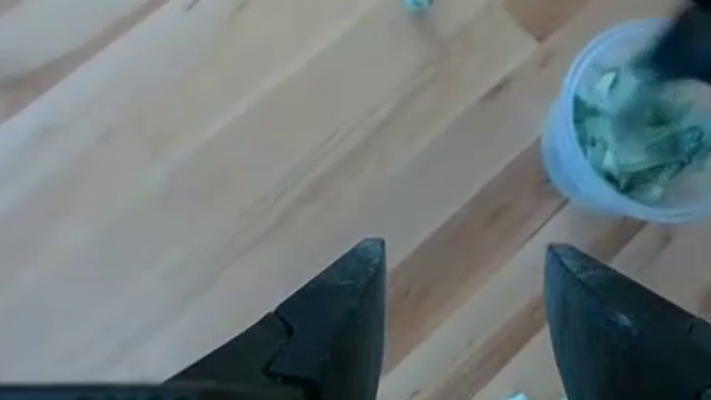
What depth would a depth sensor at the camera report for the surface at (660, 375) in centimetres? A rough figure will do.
7

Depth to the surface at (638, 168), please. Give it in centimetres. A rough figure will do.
29

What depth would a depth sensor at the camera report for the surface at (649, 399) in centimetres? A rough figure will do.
7

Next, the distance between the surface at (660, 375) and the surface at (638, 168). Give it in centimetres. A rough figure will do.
26

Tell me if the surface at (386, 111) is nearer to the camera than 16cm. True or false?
false

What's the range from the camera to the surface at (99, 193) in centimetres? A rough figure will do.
37

